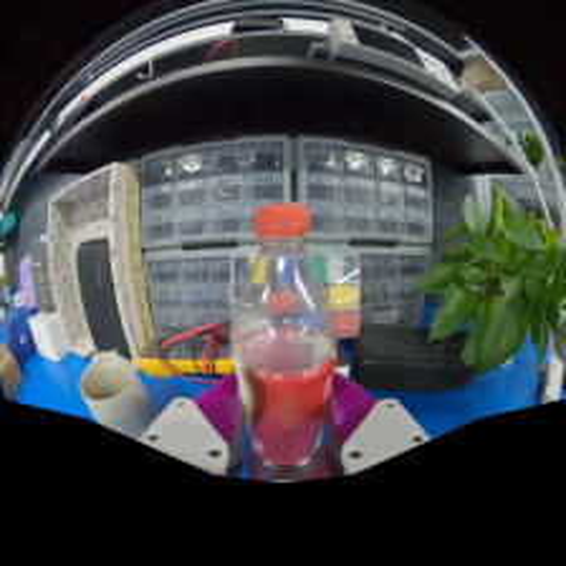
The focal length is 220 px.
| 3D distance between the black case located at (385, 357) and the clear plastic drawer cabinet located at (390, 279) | 7.2in |
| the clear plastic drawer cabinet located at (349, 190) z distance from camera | 13.4in |
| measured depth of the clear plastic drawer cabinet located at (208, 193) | 12.9in |
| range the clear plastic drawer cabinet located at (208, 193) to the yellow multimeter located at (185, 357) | 10.4in |
